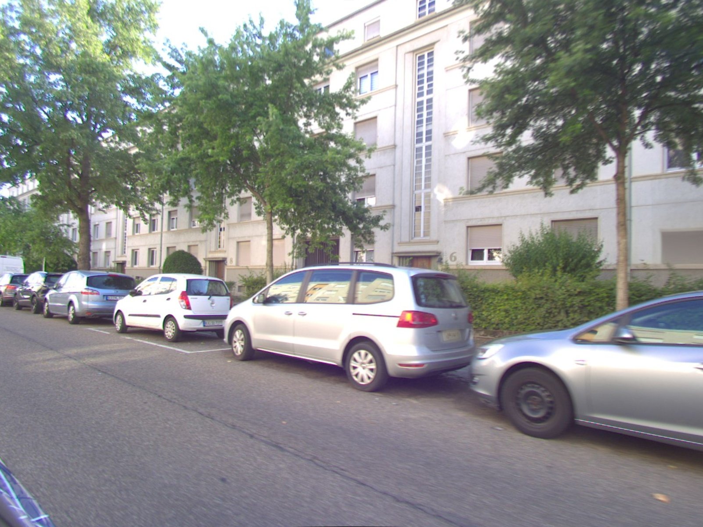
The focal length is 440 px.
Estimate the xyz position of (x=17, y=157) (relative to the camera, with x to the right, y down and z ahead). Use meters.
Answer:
(-17.58, -5.42, 23.07)

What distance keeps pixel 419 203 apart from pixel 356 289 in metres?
17.9

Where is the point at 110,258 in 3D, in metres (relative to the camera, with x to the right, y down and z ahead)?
(-24.95, -0.56, 45.49)

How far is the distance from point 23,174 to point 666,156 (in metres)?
32.5

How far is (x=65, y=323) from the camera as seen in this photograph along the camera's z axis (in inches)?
527

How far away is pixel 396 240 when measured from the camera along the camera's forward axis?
2186cm

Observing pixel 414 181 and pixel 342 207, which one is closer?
pixel 342 207

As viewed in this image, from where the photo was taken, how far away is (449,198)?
19.8 metres

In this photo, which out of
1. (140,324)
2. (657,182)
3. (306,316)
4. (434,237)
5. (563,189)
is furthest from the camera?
(434,237)

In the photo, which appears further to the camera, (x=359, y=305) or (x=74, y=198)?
(x=74, y=198)

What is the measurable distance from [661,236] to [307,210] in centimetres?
1182

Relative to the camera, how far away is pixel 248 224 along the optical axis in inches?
1175

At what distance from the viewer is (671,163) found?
1481 centimetres

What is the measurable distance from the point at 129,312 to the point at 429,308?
27.6 feet

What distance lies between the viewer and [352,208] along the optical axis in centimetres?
1394

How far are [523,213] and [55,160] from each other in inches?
957

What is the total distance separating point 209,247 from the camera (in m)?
33.2

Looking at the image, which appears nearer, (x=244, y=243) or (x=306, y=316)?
(x=306, y=316)

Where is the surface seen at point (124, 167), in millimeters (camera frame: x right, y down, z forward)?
(-16272, -6664, 31435)

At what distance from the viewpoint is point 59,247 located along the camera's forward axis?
34.2m

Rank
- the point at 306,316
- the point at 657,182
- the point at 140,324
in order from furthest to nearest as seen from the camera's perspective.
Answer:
1. the point at 657,182
2. the point at 140,324
3. the point at 306,316

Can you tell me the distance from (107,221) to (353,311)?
158 ft

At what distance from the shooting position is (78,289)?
42.5 feet
